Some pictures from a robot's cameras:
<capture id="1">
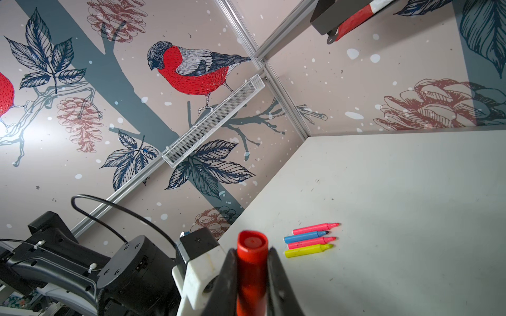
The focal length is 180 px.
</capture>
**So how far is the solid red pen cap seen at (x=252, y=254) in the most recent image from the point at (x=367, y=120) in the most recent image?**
67.9 centimeters

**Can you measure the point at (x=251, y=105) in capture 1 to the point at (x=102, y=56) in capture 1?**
53.9 centimeters

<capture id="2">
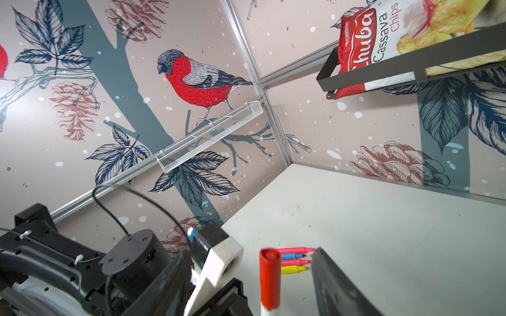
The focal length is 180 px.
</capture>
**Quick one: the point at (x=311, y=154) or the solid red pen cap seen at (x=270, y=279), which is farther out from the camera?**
The point at (x=311, y=154)

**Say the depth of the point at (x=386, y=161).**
58.2 centimeters

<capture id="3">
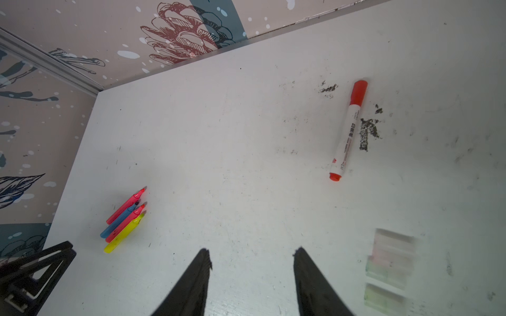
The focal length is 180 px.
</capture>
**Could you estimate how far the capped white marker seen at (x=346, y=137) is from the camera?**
25.3 centimeters

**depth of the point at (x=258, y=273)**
26.1 centimeters

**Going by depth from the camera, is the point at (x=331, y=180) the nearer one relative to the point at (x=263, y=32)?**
Yes

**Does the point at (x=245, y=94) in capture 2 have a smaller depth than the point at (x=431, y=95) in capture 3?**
No

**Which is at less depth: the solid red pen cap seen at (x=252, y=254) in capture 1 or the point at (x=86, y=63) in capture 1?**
The solid red pen cap seen at (x=252, y=254) in capture 1

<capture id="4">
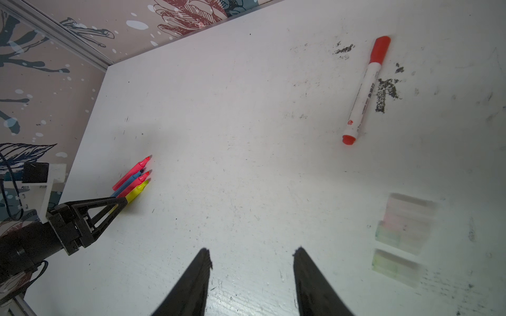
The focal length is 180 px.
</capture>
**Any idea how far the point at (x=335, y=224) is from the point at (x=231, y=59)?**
34.3 centimeters

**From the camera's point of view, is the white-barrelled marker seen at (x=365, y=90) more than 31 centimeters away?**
No

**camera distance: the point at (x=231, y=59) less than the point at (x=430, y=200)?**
No

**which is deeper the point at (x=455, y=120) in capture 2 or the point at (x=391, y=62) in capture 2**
The point at (x=455, y=120) in capture 2

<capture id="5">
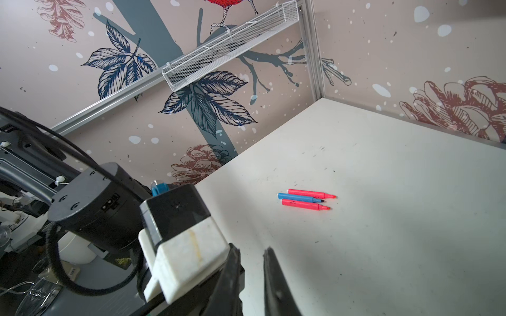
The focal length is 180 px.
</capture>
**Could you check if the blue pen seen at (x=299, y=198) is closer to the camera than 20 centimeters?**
No

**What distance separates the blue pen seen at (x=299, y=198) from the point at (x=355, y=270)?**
17.5 centimeters

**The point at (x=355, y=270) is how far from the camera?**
32.4 centimeters

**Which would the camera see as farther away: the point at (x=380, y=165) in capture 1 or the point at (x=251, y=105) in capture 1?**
The point at (x=251, y=105) in capture 1

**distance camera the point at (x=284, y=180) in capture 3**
28.2 centimeters

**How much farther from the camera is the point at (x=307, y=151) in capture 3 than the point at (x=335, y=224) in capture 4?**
6.3 centimeters

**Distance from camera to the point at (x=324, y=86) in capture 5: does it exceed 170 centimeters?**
No

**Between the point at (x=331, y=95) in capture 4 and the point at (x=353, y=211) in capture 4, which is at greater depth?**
The point at (x=331, y=95) in capture 4

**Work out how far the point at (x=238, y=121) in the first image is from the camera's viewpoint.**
77.7 centimeters

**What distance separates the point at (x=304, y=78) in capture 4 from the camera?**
28.8 centimeters

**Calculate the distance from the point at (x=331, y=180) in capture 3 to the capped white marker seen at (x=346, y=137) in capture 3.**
6.1 centimeters

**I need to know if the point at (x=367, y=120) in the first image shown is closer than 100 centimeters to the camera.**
Yes

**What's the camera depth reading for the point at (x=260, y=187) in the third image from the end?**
29.6 centimeters

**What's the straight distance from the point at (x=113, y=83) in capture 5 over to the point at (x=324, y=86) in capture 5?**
78.4 centimeters

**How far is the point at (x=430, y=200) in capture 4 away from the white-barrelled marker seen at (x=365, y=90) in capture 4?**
13.7 centimeters

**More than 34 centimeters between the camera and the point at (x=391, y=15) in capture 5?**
Yes

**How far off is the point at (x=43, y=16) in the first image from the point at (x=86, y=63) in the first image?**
14.4 centimeters

